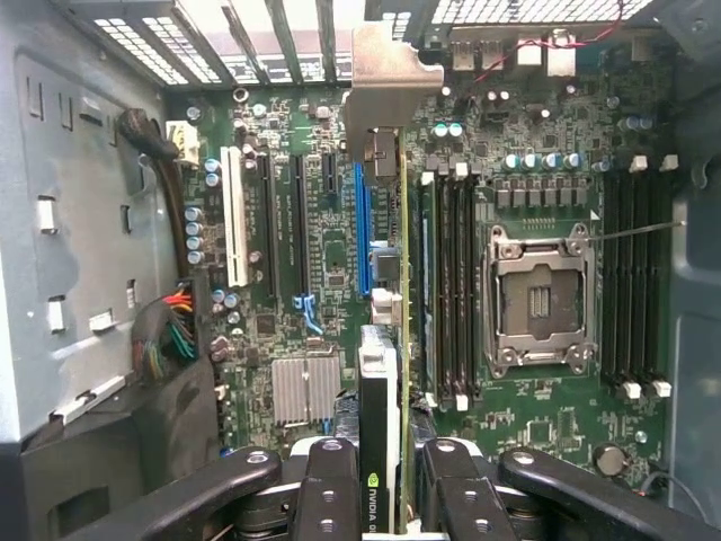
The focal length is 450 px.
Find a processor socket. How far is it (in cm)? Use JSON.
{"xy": [539, 298], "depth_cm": 29.5}
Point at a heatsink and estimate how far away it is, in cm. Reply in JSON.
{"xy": [305, 389], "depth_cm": 29.3}
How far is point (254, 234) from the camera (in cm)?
28.7
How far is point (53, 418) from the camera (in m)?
0.163
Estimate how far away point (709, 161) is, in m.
0.264
